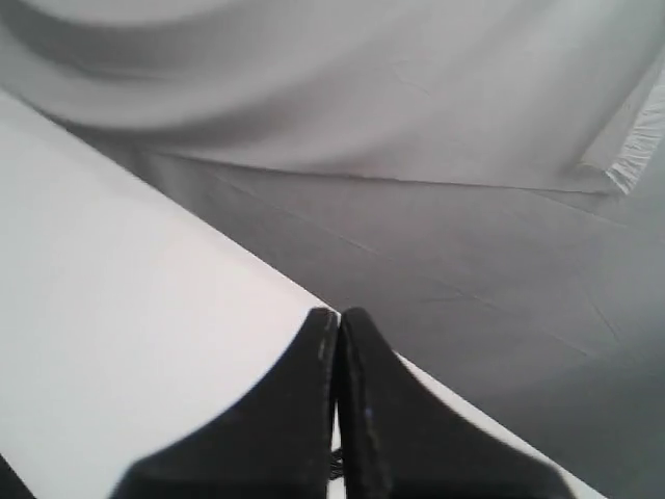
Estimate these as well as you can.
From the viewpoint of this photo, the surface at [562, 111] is 34.7 inches away.
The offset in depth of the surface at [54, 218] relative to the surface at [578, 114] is -7.8 inches.
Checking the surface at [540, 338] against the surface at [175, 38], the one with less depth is the surface at [175, 38].
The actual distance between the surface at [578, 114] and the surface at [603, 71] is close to 3.0 inches.
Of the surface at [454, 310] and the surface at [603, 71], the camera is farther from the surface at [454, 310].
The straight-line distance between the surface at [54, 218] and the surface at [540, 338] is 34.2 inches.
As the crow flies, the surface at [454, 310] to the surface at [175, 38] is 29.0 inches.
